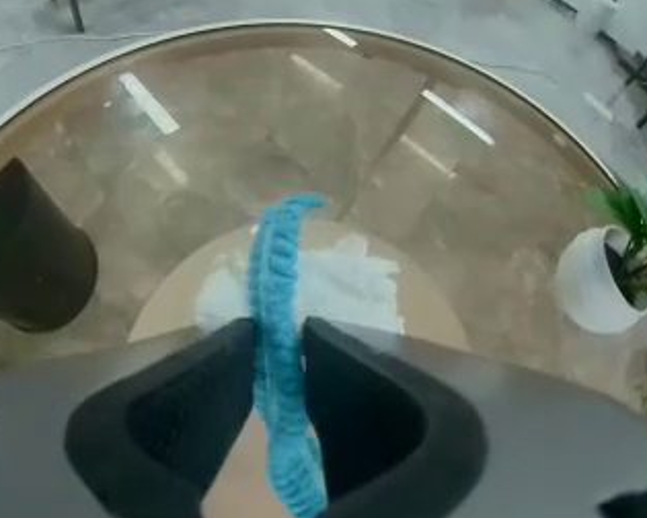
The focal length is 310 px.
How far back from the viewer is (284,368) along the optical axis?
4.37 inches

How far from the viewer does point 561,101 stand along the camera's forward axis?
4.034 feet

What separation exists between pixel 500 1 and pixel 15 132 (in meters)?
3.028

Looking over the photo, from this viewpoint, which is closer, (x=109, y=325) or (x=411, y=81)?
(x=411, y=81)

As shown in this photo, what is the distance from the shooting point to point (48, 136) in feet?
0.461

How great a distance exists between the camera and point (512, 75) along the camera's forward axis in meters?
1.186

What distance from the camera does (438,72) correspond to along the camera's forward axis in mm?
260

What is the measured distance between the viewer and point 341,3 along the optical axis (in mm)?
1070

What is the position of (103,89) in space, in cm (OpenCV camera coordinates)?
(-15.0, -10.9, 15.6)

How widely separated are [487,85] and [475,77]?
0.050 feet

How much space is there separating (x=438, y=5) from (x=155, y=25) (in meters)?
1.543

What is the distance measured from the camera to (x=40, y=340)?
420 millimetres

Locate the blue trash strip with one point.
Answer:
[282,268]

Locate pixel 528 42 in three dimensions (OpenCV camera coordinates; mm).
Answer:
(1371, -1256, 1486)

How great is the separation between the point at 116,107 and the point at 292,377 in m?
0.208

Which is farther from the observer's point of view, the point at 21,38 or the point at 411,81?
the point at 21,38

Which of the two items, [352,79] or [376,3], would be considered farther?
[376,3]

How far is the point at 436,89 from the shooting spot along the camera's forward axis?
0.887 ft
